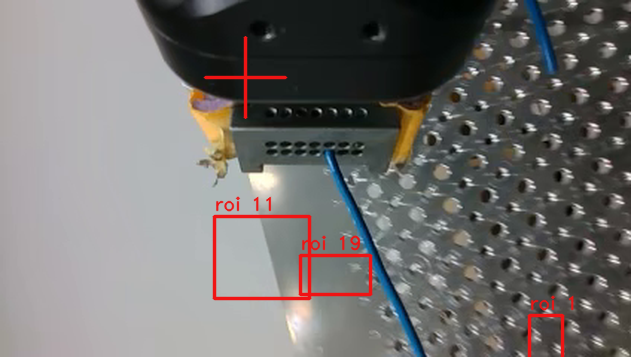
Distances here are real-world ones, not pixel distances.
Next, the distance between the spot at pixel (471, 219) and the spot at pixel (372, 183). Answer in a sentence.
A straight line from the spot at pixel (471, 219) to the spot at pixel (372, 183) would be 5.9 cm long.
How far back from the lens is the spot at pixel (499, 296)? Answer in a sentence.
From the viewpoint of this photo, the spot at pixel (499, 296) is 24.8 cm away.
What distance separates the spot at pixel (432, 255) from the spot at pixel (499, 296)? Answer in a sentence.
The spot at pixel (432, 255) and the spot at pixel (499, 296) are 4.2 cm apart.
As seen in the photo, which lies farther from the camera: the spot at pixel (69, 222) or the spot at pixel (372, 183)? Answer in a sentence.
Of the spot at pixel (69, 222) and the spot at pixel (372, 183), the camera is farther from the spot at pixel (69, 222).
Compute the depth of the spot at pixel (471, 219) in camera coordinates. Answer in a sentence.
Along the camera's viewing axis, the spot at pixel (471, 219) is 25.3 cm out.
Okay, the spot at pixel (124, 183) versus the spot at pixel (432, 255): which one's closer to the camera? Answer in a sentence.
Weighing the spot at pixel (124, 183) against the spot at pixel (432, 255) for camera distance, the nearer is the spot at pixel (432, 255).
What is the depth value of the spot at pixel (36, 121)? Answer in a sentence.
The range from the camera to the spot at pixel (36, 121) is 31.6 cm.
